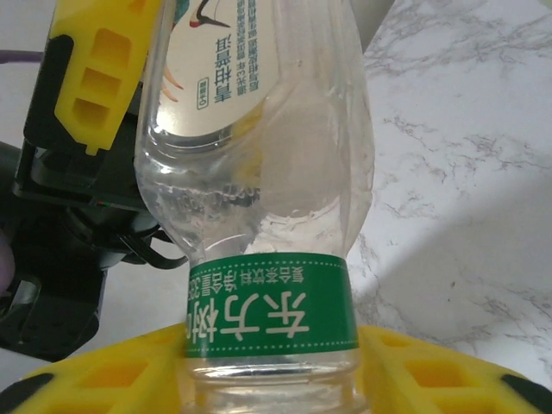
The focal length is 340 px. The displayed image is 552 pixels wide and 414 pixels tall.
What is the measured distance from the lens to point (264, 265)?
0.230 ft

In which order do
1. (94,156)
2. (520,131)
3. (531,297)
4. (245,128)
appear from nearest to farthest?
(245,128), (94,156), (531,297), (520,131)

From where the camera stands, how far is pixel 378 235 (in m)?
0.445

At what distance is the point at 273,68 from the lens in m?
0.067

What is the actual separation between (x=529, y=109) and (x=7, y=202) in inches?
18.21

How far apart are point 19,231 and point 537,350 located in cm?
38.7

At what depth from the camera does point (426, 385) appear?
0.236 feet

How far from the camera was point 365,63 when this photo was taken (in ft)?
2.008

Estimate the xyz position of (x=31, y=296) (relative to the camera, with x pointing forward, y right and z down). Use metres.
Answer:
(0.206, -0.150, 0.053)

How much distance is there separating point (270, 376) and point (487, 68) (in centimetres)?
48.5

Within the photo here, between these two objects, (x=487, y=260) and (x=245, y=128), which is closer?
(x=245, y=128)

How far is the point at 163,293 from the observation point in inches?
26.86

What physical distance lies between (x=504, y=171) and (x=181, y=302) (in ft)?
2.011

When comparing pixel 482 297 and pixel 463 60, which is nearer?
pixel 482 297

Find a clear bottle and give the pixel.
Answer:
(259, 155)

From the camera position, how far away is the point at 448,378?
0.228ft

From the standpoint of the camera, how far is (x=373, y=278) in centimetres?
42.4

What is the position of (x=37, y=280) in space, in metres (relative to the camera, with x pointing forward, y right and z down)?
(0.207, -0.147, 0.044)

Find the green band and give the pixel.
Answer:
(267, 315)
